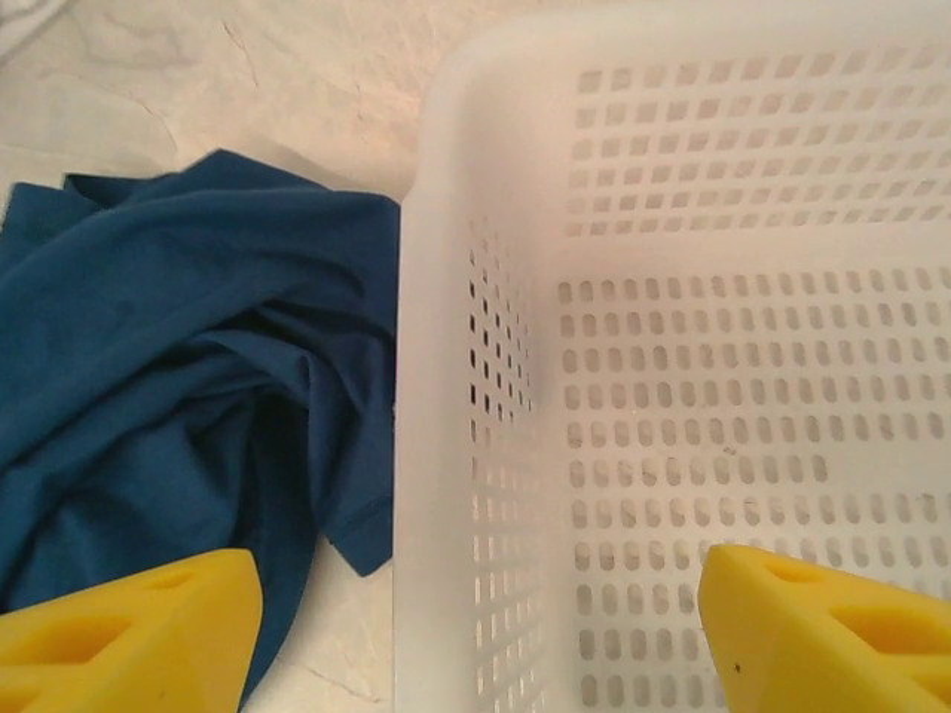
Measured left/right from the fingertips, the navy cloth at (180, 373) sits 0.107 m to the left.
In the pointing direction, the distance still to close between the jaws and the navy cloth at (180, 373) is 0.119 m.
